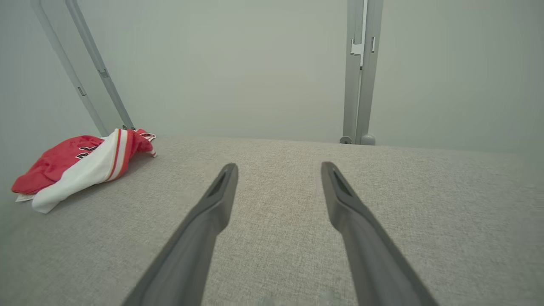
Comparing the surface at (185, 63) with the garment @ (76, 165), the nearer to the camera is the garment @ (76, 165).
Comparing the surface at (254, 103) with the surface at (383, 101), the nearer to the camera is the surface at (383, 101).
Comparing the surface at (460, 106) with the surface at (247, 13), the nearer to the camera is the surface at (460, 106).
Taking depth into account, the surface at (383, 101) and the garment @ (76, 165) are 0.61 meters apart.
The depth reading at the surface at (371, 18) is 0.44 meters.
